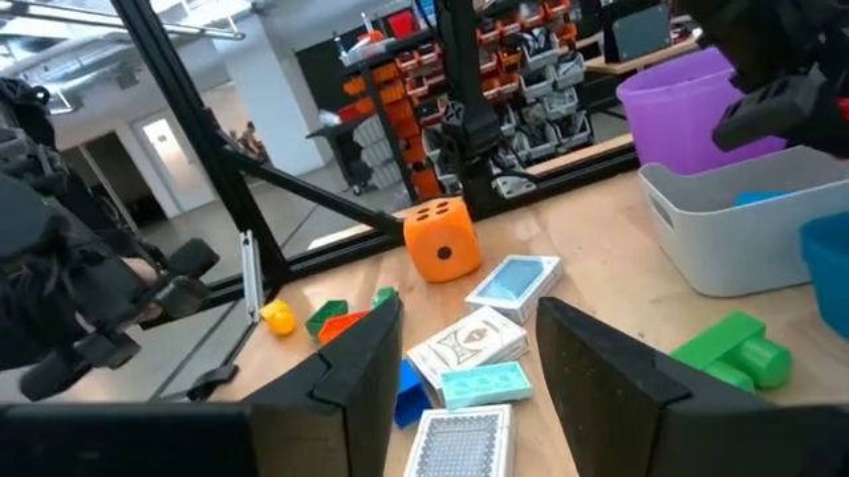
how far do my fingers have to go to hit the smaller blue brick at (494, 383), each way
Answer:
Head 39 mm to the right, 158 mm down and 167 mm forward.
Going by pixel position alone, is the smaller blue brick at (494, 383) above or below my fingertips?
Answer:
The smaller blue brick at (494, 383) appears below the fingertips in the shot.
